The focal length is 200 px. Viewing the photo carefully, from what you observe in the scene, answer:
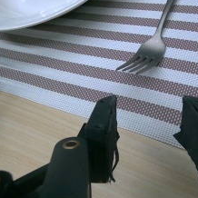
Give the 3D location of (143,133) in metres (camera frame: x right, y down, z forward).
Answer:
(0.032, 0.025, 0.139)

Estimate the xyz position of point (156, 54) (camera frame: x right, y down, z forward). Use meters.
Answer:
(0.049, -0.038, 0.164)

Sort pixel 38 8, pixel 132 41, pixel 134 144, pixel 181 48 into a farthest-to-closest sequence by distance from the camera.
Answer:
pixel 38 8
pixel 132 41
pixel 181 48
pixel 134 144

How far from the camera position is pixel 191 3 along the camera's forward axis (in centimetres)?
18.3

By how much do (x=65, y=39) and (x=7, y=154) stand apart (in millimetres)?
124

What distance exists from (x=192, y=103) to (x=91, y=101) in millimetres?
97

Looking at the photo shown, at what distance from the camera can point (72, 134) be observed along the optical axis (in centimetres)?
15.9

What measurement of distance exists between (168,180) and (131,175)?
0.96 inches

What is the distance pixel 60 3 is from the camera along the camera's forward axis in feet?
0.796

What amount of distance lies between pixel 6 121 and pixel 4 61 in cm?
7.9

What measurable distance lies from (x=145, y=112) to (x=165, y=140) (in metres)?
0.026

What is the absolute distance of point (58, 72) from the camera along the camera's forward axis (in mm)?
198

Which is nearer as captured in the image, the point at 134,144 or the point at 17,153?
the point at 134,144

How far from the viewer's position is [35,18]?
7.54 inches

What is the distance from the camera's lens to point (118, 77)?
170mm

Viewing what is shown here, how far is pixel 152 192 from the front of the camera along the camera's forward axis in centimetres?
11.9

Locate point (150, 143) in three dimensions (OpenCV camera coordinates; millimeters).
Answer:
(36, 31, 134)

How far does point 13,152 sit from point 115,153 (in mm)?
87

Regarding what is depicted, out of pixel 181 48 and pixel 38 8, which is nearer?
pixel 181 48

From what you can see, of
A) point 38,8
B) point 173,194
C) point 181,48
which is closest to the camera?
point 173,194

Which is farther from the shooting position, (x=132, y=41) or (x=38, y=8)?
(x=38, y=8)

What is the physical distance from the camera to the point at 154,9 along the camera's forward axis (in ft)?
0.643

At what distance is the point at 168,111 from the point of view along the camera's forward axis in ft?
0.458
